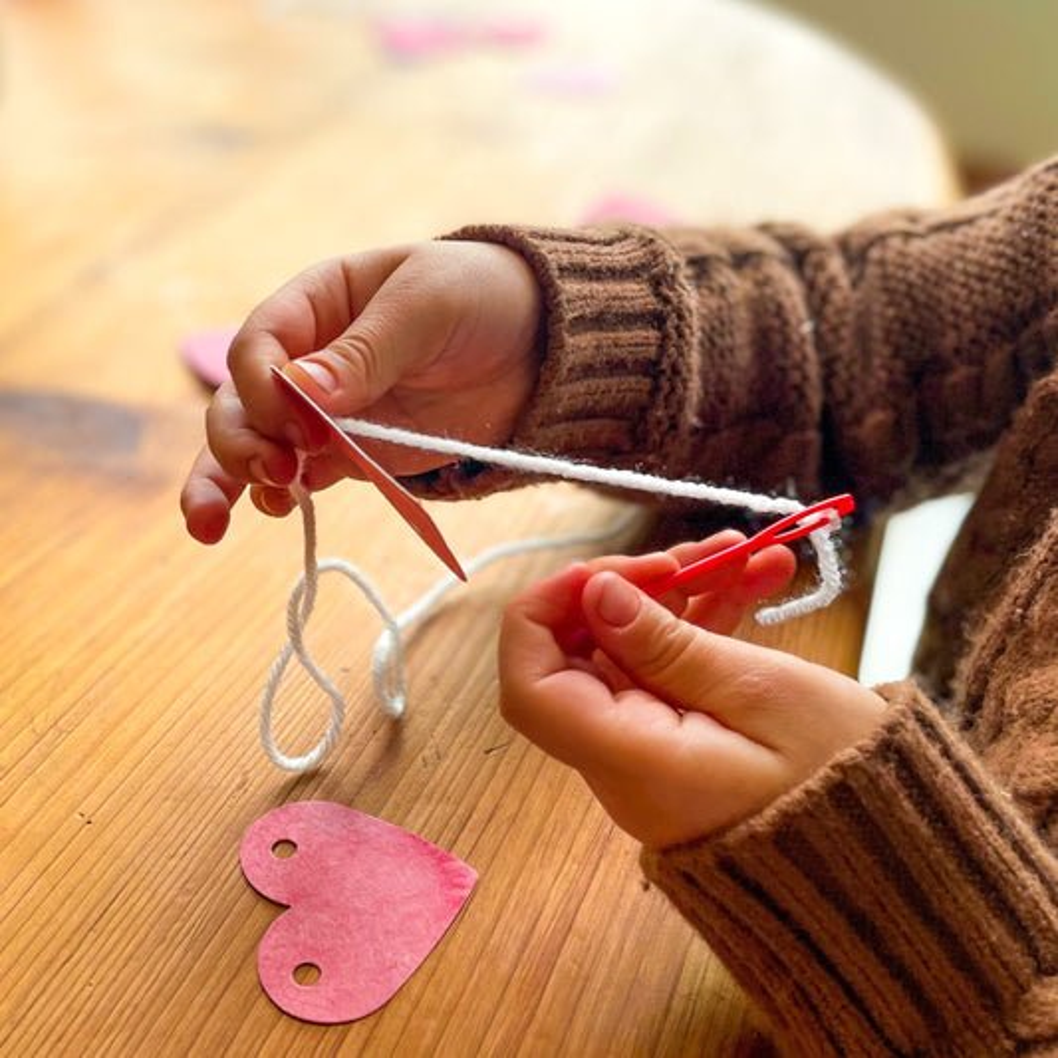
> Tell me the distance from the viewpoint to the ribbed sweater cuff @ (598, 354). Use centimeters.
43.8
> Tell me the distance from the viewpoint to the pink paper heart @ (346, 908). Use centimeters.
37.5
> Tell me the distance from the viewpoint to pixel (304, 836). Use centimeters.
38.7
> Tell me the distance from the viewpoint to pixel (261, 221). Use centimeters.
60.6
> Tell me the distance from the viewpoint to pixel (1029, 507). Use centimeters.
44.3
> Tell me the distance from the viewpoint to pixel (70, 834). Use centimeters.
38.2
